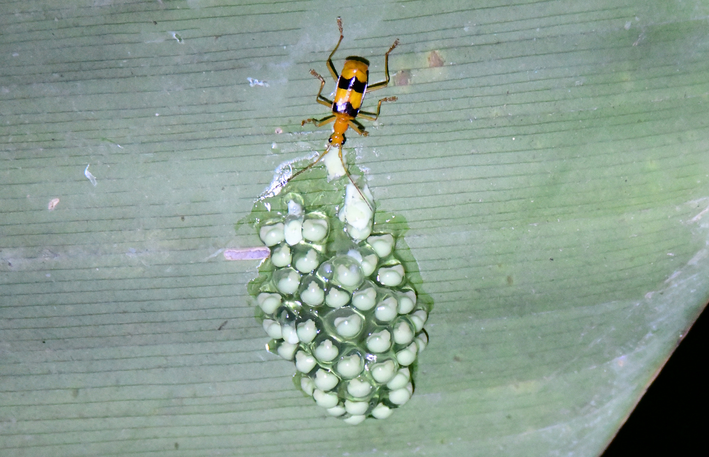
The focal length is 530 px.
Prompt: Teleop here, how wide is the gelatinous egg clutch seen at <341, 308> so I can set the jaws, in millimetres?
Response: 16 mm

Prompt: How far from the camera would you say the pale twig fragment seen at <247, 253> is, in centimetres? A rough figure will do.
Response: 6 cm

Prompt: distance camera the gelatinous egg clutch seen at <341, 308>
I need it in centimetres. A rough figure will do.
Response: 6 cm

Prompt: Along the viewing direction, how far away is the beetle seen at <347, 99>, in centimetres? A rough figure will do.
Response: 6 cm

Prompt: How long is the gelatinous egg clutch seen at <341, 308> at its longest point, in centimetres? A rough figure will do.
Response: 3 cm

